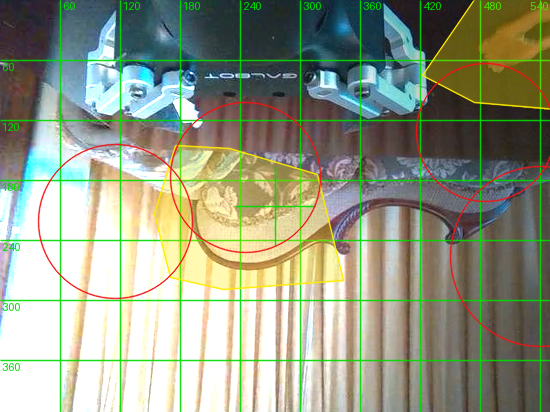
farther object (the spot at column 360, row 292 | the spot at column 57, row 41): The spot at column 360, row 292
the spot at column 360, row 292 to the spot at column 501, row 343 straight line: 3 feet
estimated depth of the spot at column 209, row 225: 6 feet
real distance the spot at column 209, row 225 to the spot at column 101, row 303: 4 feet
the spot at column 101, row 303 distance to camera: 8 feet
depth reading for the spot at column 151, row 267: 8 feet
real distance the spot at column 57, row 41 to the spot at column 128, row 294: 8 feet
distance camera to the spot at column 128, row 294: 8 feet
